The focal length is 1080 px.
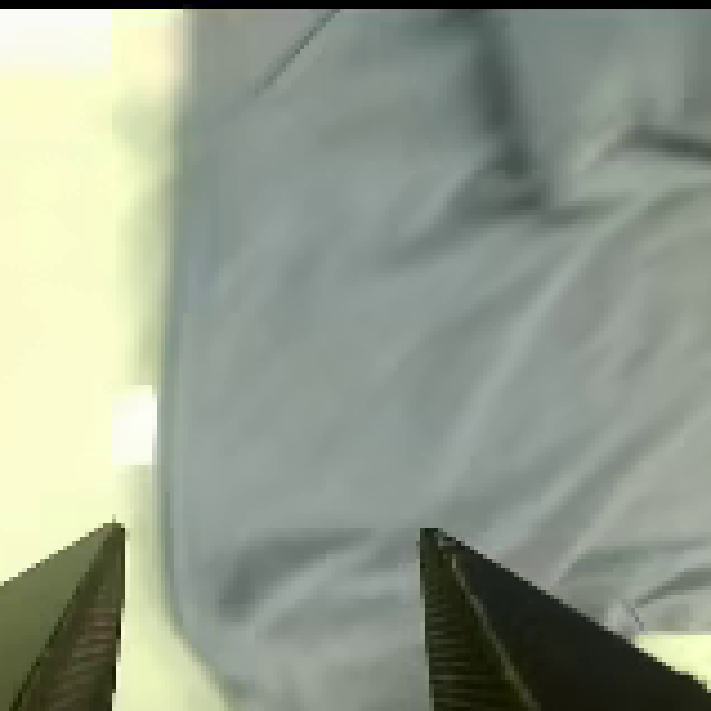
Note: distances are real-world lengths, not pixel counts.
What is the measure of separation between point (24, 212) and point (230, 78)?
52mm

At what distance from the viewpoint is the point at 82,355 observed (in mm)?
250

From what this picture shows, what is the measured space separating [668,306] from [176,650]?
188 millimetres

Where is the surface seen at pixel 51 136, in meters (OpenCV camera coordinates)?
(-0.062, -0.045, 0.219)

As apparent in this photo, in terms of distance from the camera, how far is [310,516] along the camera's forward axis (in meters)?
0.318

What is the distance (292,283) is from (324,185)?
0.026m

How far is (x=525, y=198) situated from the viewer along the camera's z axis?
0.293 metres

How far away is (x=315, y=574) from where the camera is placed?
33.4 cm

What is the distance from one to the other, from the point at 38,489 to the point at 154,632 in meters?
0.072

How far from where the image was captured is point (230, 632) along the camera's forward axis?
0.329m

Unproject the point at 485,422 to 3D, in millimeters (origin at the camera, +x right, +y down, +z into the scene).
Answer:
(40, 21, 334)

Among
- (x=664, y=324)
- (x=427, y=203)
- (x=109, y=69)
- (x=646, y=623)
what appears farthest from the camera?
(x=646, y=623)

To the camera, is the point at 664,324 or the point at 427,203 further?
the point at 664,324

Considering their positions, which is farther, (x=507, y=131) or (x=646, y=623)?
(x=646, y=623)

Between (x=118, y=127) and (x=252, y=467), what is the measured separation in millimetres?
108

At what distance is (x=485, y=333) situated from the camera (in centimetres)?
31.3

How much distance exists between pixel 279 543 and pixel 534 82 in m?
0.148

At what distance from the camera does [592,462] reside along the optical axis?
374 mm

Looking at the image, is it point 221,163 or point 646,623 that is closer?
point 221,163

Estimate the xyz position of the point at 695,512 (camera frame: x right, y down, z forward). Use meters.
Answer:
(0.133, 0.061, 0.426)

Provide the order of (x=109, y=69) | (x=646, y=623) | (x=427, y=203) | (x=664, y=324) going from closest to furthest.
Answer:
1. (x=109, y=69)
2. (x=427, y=203)
3. (x=664, y=324)
4. (x=646, y=623)

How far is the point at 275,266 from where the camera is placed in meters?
0.264

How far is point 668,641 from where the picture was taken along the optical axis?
0.478 m
